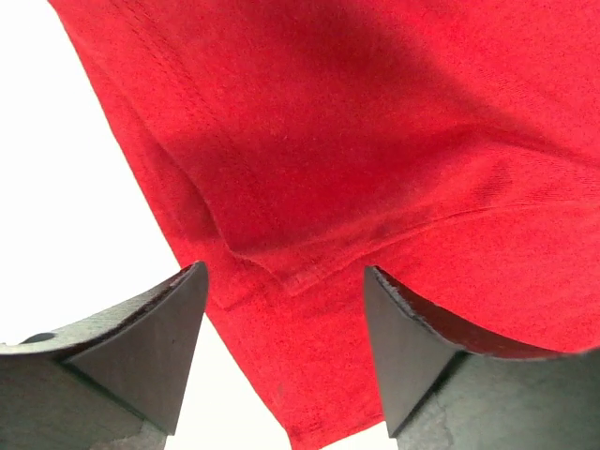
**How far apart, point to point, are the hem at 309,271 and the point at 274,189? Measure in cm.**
4.8 centimetres.

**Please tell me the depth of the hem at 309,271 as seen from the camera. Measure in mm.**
187 millimetres.

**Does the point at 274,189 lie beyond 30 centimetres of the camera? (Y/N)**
N.

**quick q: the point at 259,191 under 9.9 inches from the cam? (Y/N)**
Y.

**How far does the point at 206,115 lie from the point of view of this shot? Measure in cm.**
14.8 centimetres.

